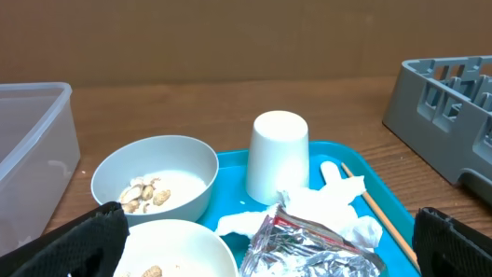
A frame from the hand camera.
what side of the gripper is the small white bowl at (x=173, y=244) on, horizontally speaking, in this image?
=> left
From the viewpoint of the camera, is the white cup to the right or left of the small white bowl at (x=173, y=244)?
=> right
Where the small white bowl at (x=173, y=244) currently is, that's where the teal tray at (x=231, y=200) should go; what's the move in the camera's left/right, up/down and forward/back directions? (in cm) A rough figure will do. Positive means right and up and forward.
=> (-4, -1, -8)
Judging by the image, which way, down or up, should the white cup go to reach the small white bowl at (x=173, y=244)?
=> down
